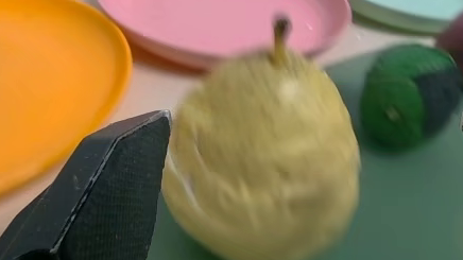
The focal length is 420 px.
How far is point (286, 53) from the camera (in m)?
0.134
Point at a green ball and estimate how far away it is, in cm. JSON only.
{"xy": [410, 98], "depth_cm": 21.3}
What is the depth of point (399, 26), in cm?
36.7
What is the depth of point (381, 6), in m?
0.358
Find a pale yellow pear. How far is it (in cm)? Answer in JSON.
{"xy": [261, 183], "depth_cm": 13.0}
